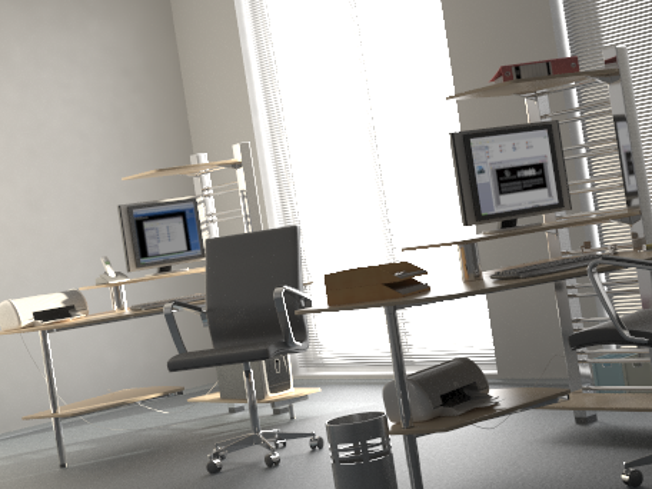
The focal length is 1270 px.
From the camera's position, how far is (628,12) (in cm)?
611

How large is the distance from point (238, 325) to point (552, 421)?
157 cm

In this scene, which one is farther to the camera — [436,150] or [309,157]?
[309,157]

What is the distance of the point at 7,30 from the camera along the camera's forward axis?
28.0 ft

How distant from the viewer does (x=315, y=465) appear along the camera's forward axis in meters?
5.56

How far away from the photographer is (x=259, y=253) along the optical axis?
6.18 m

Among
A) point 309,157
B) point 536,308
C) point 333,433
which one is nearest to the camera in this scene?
point 333,433

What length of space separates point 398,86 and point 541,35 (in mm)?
1284

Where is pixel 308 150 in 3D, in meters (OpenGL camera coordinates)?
(-0.11, 0.61, -8.31)

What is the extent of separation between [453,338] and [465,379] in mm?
2913

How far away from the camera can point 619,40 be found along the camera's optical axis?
618 centimetres

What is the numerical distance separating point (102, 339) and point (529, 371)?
10.6ft

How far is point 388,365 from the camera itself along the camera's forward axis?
313 inches

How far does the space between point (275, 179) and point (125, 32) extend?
5.11ft

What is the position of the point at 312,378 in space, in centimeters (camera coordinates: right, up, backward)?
(-9, -89, -849)

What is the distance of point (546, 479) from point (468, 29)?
3.12 meters

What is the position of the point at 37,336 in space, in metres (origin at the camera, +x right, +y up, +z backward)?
(-1.87, -0.60, -8.49)

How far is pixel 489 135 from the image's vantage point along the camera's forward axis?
4994 millimetres

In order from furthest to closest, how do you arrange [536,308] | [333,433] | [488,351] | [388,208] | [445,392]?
1. [388,208]
2. [488,351]
3. [536,308]
4. [445,392]
5. [333,433]

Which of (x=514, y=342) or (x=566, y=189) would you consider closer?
(x=566, y=189)

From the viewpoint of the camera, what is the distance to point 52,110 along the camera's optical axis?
867 centimetres

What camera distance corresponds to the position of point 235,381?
7.20 m

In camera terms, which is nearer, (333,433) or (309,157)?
(333,433)
